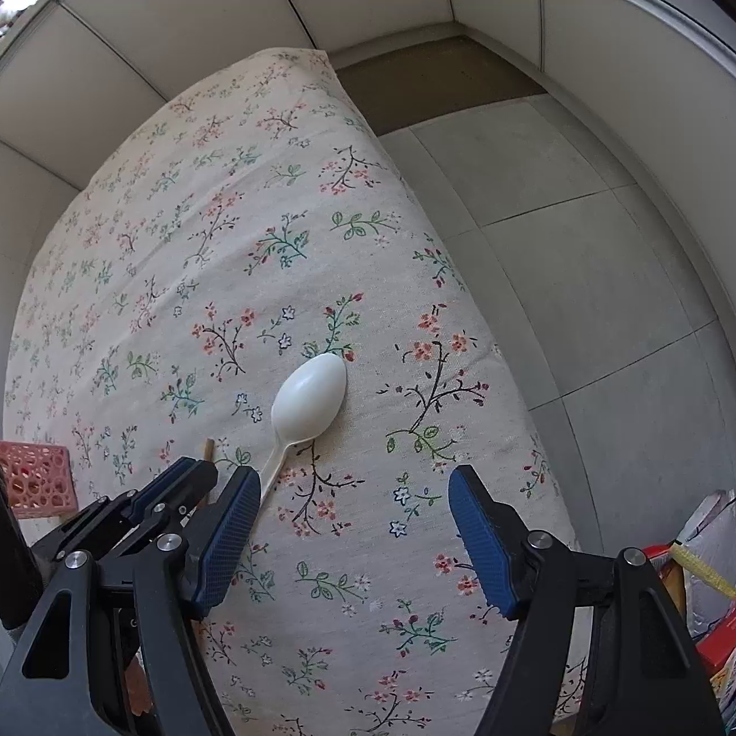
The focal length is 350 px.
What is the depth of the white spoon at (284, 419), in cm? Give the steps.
True size ≈ 2.8 cm
Edges: (271, 408), (310, 440)
Apparent size = √((310 - 271)² + (440 - 408)²) = 50 px
Distance = focal length × true size / apparent size = 350 × 2.8 / 50 = 19.6 cm
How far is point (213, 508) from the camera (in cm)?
8.7
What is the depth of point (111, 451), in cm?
24.5
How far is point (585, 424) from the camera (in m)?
0.42
